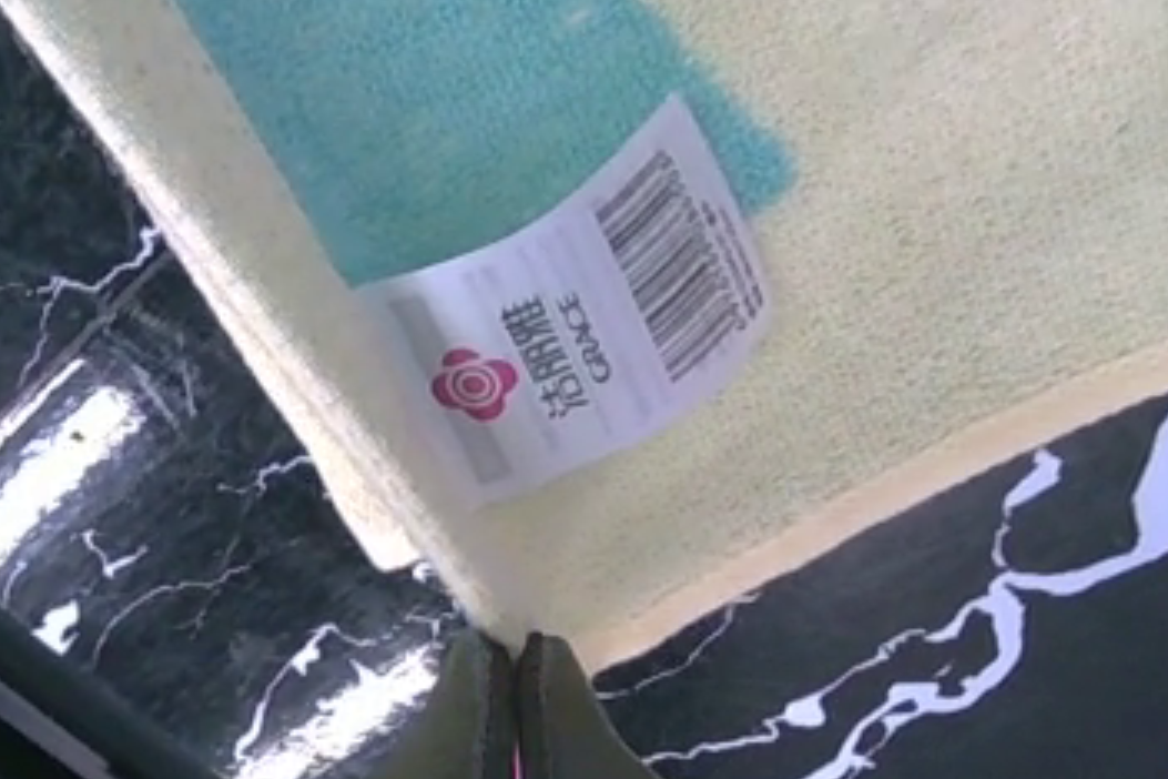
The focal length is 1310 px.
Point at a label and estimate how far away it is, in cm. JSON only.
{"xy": [567, 341], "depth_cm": 15.9}
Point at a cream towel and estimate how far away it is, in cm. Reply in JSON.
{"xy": [1143, 8], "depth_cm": 14.7}
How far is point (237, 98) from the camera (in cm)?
15.6
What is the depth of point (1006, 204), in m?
0.16
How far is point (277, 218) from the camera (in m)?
0.16
